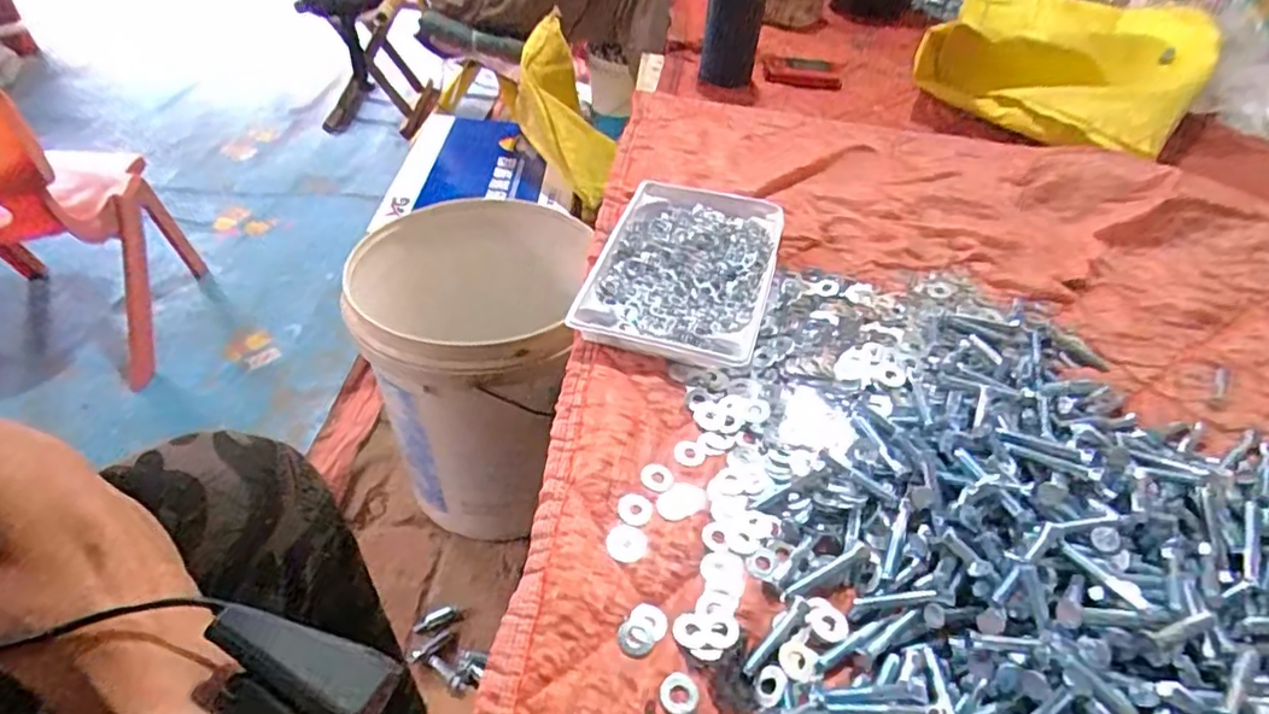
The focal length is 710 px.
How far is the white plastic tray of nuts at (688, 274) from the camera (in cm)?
64.3
